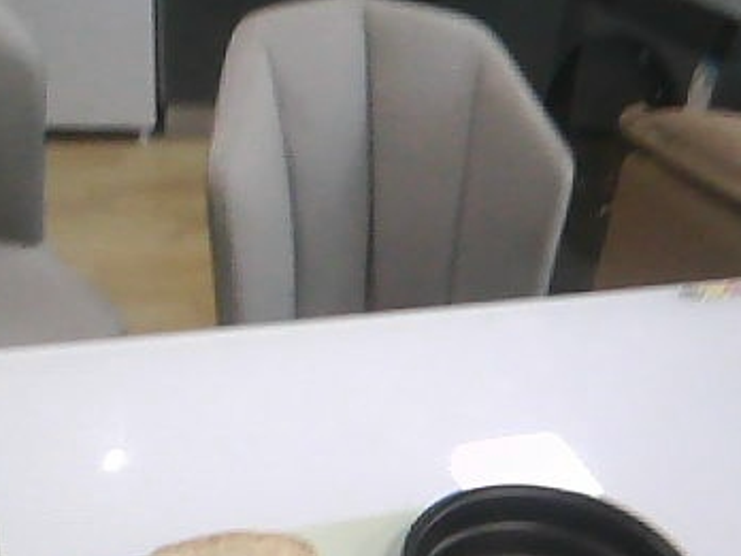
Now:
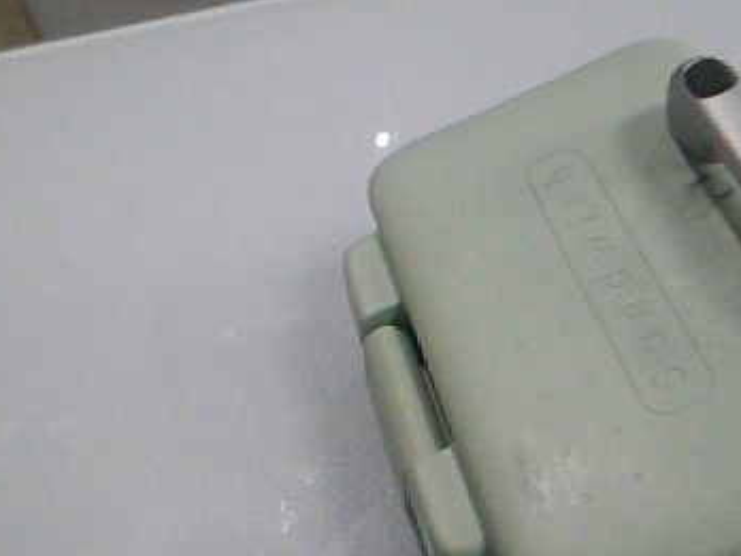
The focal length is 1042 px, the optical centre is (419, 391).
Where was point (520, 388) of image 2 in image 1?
out of view
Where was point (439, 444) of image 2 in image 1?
out of view
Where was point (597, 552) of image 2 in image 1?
out of view
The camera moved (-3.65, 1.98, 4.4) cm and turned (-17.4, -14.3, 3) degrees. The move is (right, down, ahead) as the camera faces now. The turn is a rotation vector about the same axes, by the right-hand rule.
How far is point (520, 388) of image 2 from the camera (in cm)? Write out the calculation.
In image 1: out of view, so can't triangulate
Depth by eye ≈ 39.0 cm
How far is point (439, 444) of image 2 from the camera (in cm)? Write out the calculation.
In image 1: out of view, so can't triangulate
Depth by eye ≈ 40.8 cm
